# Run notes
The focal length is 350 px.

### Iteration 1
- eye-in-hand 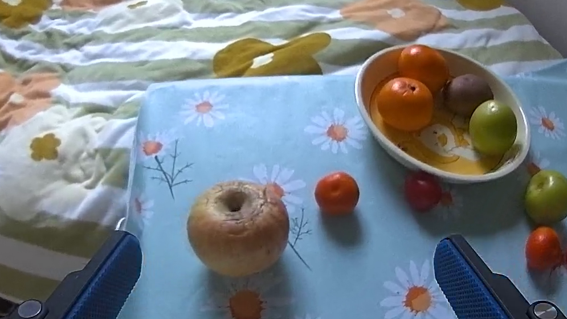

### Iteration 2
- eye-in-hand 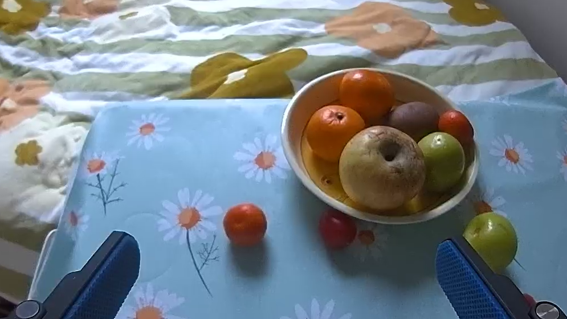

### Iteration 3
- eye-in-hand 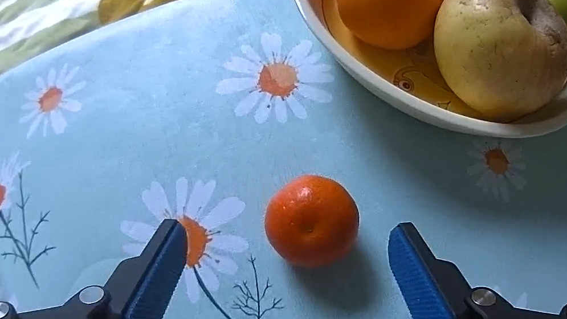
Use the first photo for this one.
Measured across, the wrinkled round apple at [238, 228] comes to 7.0 centimetres.
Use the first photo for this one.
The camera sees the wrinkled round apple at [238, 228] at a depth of 21.7 centimetres.
